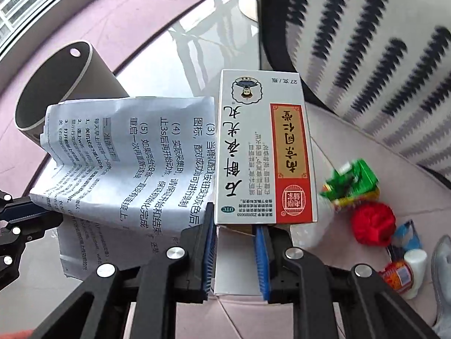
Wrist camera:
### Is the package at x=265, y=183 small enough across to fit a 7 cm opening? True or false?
true

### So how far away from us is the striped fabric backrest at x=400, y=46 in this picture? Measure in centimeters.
It's roughly 20.4 cm from the lens.

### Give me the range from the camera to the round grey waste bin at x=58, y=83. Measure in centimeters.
Approximately 41.2 cm.

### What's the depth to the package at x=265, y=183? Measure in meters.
Close to 0.104 m.

